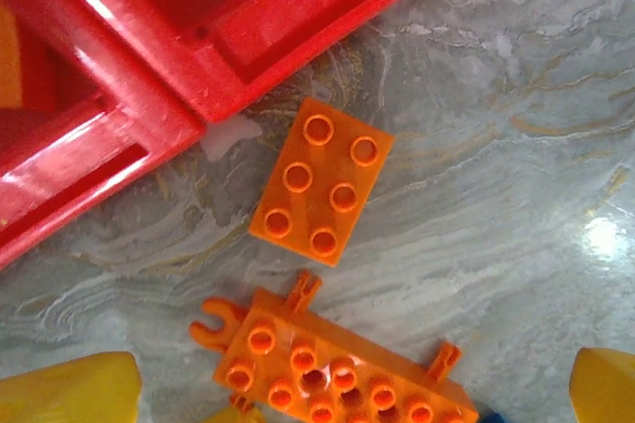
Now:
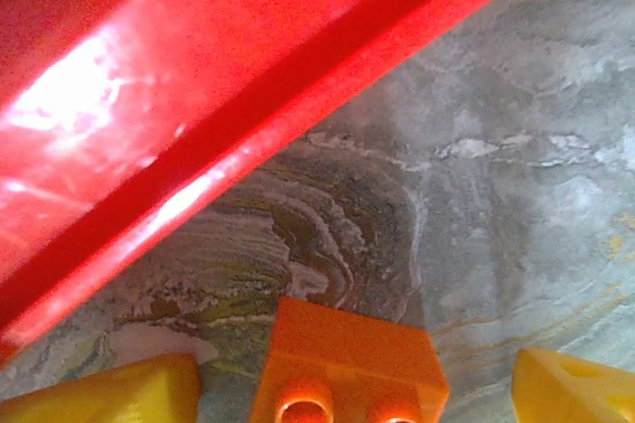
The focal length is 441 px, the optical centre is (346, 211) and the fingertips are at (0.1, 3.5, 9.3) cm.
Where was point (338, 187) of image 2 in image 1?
[345, 39]
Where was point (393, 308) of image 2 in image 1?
[367, 118]
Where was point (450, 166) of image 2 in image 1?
[405, 37]
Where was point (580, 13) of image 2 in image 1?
out of view
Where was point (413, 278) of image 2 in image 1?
[380, 101]
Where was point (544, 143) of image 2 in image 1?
[455, 33]
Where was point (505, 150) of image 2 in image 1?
[435, 33]
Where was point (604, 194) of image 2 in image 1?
[486, 67]
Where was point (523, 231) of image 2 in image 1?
[442, 82]
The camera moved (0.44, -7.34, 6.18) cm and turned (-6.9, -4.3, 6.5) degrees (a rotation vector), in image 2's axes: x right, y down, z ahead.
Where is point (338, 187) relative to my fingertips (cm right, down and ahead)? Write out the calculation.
Same point in image 1: (345, 39)
Lens distortion: small
Corrected for the turn = (345, 39) rotated by (6.9, 4.3, -6.5) degrees = (355, -26)
Parallax in y = -26 - 187 = -213 px
Pixels from centre = -26 - 211 = -237 px
Depth = (focal length * move down - pixels from centre * move ahead) / parallax = (441 * (-7.34) - (-237) * 6.18) / (-213) = (-3236.94 - (-1464.66)) / (-213) = -1772.28 / (-213) = 8.3 cm
Right of the camera = (x - centre x) * depth / focal length = (338 - 346) * 8.3 / 441 = -0.2 cm
Down from the camera = (y - centre y) * depth / focal length = (187 - 211) * 8.3 / 441 = -0.5 cm
From the fingertips = (right, down, depth) - fingertips = (-0.2, -0.5, 8.3) - (0.1, 3.5, 9.3) = (-0.3, -4.0, -1.0) cm
Is that point where the fingertips would close? no
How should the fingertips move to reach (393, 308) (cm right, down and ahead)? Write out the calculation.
Same point in image 1: (367, 118)
Lens distortion: small
Corrected for the turn = (367, 118) rotated by (6.9, 4.3, -6.5) degrees = (387, 56)
Parallax in y = 56 - 308 = -252 px
Pixels from centre = 56 - 211 = -155 px
Depth = (focal length * move down - pixels from centre * move ahead) / parallax = (441 * (-7.34) - (-155) * 6.18) / (-252) = (-3236.94 - (-957.9)) / (-252) = -2279.04 / (-252) = 9.0 cm
Right of the camera = (x - centre x) * depth / focal length = (393 - 346) * 9.0 / 441 = 1.0 cm
Down from the camera = (y - centre y) * depth / focal length = (308 - 211) * 9.0 / 441 = 2.0 cm
From the fingertips = (right, down, depth) - fingertips = (1.0, 2.0, 9.0) - (0.1, 3.5, 9.3) = (0.9, -1.5, -0.3) cm
Is that point where the fingertips would close? maybe
